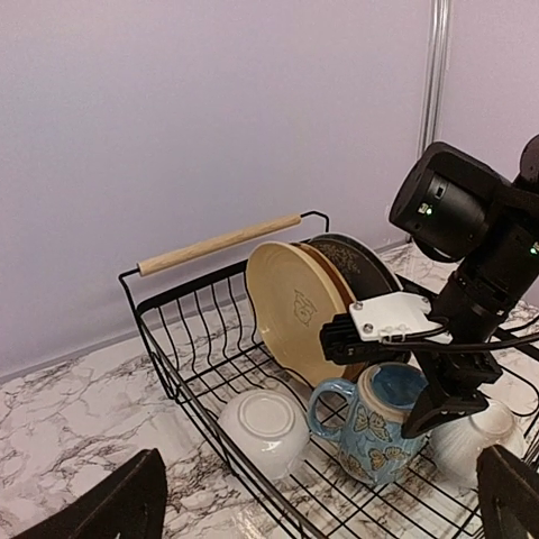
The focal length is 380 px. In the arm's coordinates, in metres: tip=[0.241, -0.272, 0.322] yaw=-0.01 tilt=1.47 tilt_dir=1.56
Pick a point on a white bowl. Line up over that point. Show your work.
White bowl: at (262, 420)
Spot straight below the gripper: below the image
Gap right in the image ≈ -0.049 m
Gap up in the image ≈ 0.199 m
Image right, in the arm's axes = (cos(yaw), sin(yaw)) = (cos(-0.01), sin(-0.01)) = (1.000, -0.010)
Image up, in the arm's axes = (-sin(yaw), cos(yaw)) = (0.010, 1.000)
Move = gap right × image right + gap up × image up = -0.049 × (1.000, -0.010) + 0.199 × (0.010, 1.000) = (-0.047, 0.199) m
New position = tip + move = (0.241, -0.272) + (-0.047, 0.199) = (0.194, -0.073) m
Length of the move = √((-0.047)² + 0.199²) = 0.204 m
Lined up already (within 0.02 m)? 0.204 ≥ 0.02, so no
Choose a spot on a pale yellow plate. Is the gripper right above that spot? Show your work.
Pale yellow plate: at (294, 294)
Spot straight below the gripper: below the image
Gap right in the image ≈ -0.024 m
Gap up in the image ≈ 0.359 m
Image right, in the arm's axes = (cos(yaw), sin(yaw)) = (cos(-0.01), sin(-0.01)) = (1.000, -0.010)
Image up, in the arm's axes = (-sin(yaw), cos(yaw)) = (0.010, 1.000)
Move = gap right × image right + gap up × image up = -0.024 × (1.000, -0.010) + 0.359 × (0.010, 1.000) = (-0.020, 0.359) m
New position = tip + move = (0.241, -0.272) + (-0.020, 0.359) = (0.221, 0.087) m
Length of the move = √((-0.020)² + 0.359²) = 0.360 m
Lined up (within 0.02 m)? 0.360 ≥ 0.02, so no
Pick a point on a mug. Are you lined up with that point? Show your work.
Mug: at (374, 454)
Spot straight below the gripper: below the image
Gap right in the image ≈ 0.066 m
Gap up in the image ≈ 0.162 m
Image right, in the arm's axes = (cos(yaw), sin(yaw)) = (cos(-0.01), sin(-0.01)) = (1.000, -0.010)
Image up, in the arm's axes = (-sin(yaw), cos(yaw)) = (0.010, 1.000)
Move = gap right × image right + gap up × image up = 0.066 × (1.000, -0.010) + 0.162 × (0.010, 1.000) = (0.068, 0.161) m
New position = tip + move = (0.241, -0.272) + (0.068, 0.161) = (0.309, -0.111) m
Length of the move = √(0.068² + 0.161²) = 0.175 m
Lined up (within 0.02 m)? 0.175 ≥ 0.02, so no
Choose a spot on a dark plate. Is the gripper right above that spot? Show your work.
Dark plate: at (370, 277)
Spot straight below the gripper: below the image
Gap right in the image ≈ 0.063 m
Gap up in the image ≈ 0.322 m
Image right, in the arm's axes = (cos(yaw), sin(yaw)) = (cos(-0.01), sin(-0.01)) = (1.000, -0.010)
Image up, in the arm's axes = (-sin(yaw), cos(yaw)) = (0.010, 1.000)
Move = gap right × image right + gap up × image up = 0.063 × (1.000, -0.010) + 0.322 × (0.010, 1.000) = (0.066, 0.321) m
New position = tip + move = (0.241, -0.272) + (0.066, 0.321) = (0.307, 0.049) m
Length of the move = √(0.066² + 0.321²) = 0.328 m
Lined up (within 0.02 m)? 0.328 ≥ 0.02, so no
